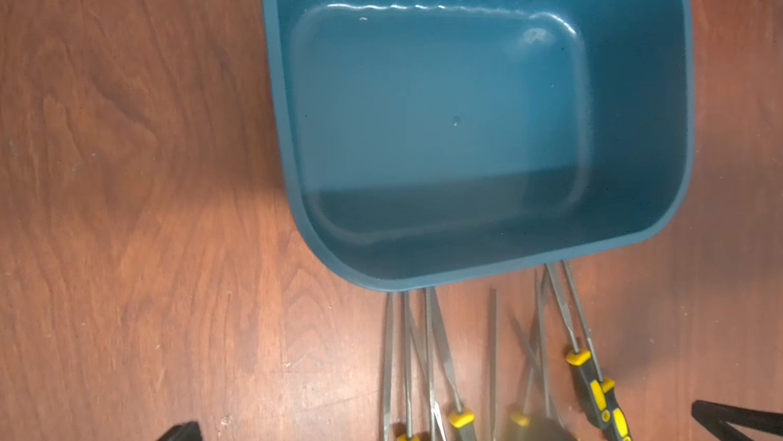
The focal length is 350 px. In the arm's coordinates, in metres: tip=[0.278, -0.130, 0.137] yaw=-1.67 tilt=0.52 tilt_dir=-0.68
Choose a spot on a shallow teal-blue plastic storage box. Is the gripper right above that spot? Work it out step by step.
Shallow teal-blue plastic storage box: pixel (479, 47)
Spot straight below the gripper: (305, 309)
Offset right in the image ≈ 0.118 m
Offset up in the image ≈ 0.161 m
Image right, in the arm's axes = (cos(yaw), sin(yaw)) = (cos(-1.67), sin(-1.67)) = (-0.099, -0.995)
Image up, in the arm's axes = (-sin(yaw), cos(yaw)) = (0.995, -0.099)
Move = offset right × image right + offset up × image up = 0.118 × (-0.099, -0.995) + 0.161 × (0.995, -0.099) = (0.149, -0.133) m
Target = tip + move = (0.278, -0.130) + (0.149, -0.133) = (0.427, -0.263) m
Length of the move = √(0.149² + (-0.133)²) = 0.200 m
Lined up (within 0.02 m)? 0.200 ≥ 0.02, so no
